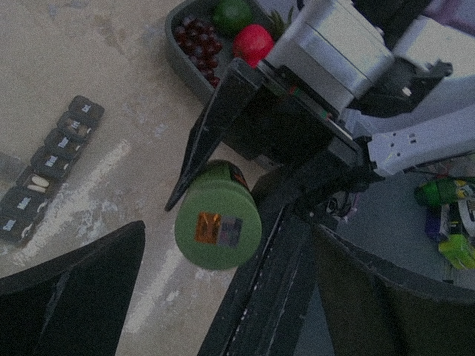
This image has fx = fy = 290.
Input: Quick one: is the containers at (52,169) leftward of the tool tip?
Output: yes
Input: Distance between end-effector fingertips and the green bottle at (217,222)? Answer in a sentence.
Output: Measured from the fingertips, the green bottle at (217,222) is 1.4cm away.
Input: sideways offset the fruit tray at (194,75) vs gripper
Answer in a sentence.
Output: Laterally, the fruit tray at (194,75) lies away from the gripper tips by 6.5cm left.
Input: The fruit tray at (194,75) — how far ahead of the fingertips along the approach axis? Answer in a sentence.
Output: To be level with the fruit tray at (194,75), the gripper must still advance 34.9cm.
